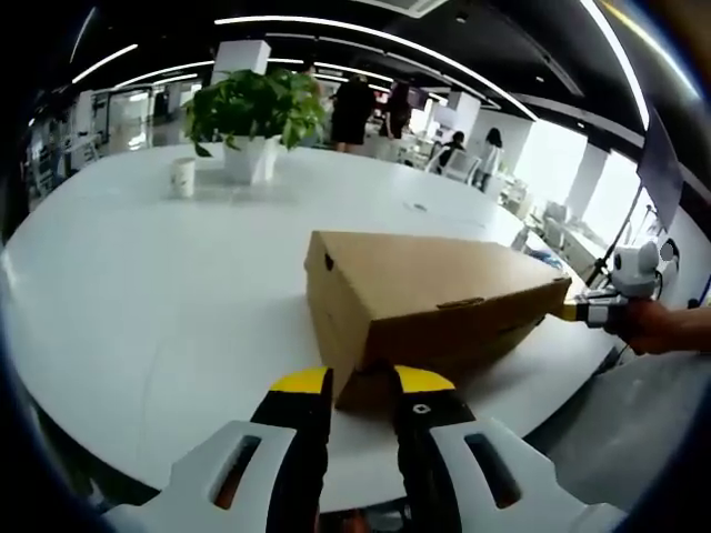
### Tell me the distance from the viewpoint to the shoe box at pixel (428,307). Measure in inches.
Estimated at 5.1 in.

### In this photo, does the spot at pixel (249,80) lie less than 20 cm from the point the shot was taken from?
no

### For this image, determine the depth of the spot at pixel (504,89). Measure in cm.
Roughly 355.4 cm from the viewpoint.

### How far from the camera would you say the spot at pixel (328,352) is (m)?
It's 0.192 m away.

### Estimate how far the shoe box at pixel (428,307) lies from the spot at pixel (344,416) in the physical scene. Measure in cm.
About 13.6 cm apart.

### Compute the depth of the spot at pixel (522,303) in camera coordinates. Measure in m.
Roughly 0.169 m from the viewpoint.

